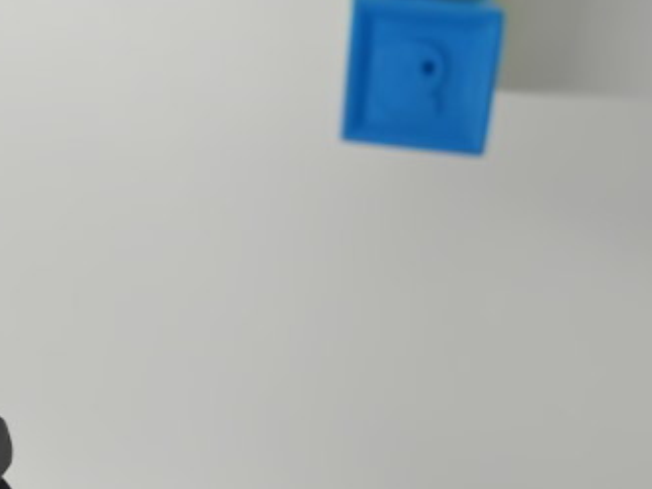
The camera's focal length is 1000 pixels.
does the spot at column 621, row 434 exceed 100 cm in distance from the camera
no
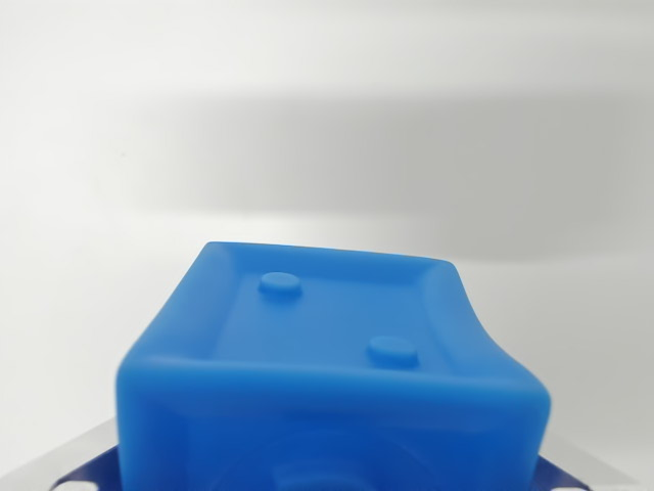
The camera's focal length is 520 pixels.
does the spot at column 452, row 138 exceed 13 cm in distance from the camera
yes
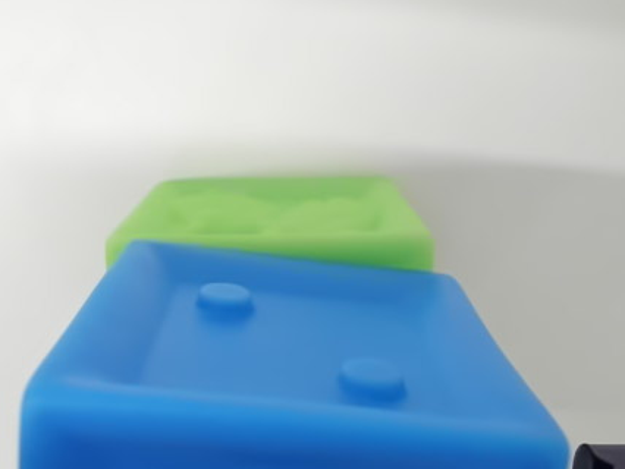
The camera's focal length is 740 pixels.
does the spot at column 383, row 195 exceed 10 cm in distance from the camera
yes
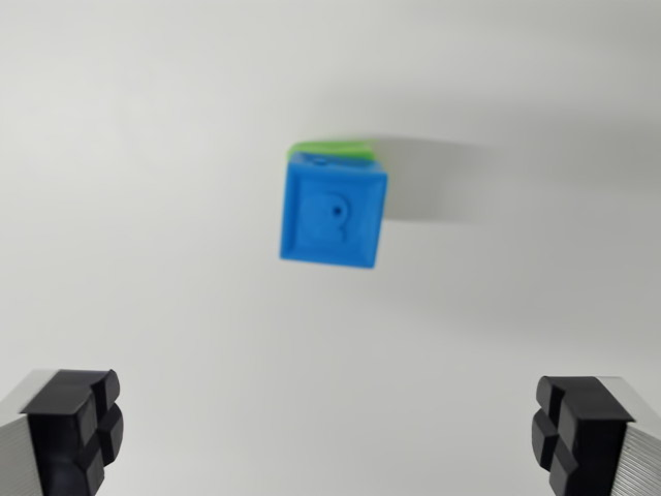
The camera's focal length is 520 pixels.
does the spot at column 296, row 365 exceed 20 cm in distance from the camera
yes
